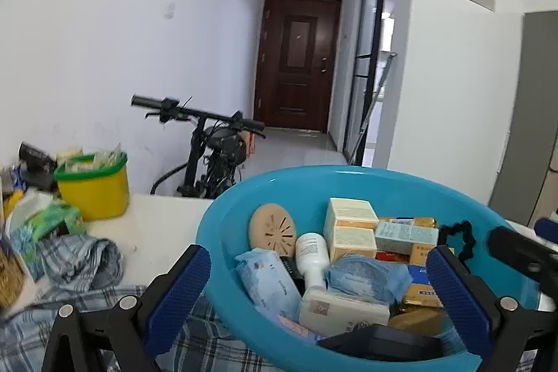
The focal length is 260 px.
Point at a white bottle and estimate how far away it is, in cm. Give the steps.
Location: (313, 258)
Endpoints: (296, 263), (329, 259)
Size in the image = √((329 - 296)² + (263 - 259)²) = 33 px
Physical size ≈ 3.7 cm
Depth = focal length · physical size / size in the image = 260 · 3.7 / 33 = 29.2 cm
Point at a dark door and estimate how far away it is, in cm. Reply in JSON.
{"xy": [297, 62], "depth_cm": 376.7}
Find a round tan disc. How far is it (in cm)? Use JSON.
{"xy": [272, 227], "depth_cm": 30.5}
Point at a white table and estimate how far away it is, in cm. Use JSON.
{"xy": [165, 224], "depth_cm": 35.5}
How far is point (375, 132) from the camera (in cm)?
244.8
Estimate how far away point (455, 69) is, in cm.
135.5
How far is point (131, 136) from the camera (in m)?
0.874
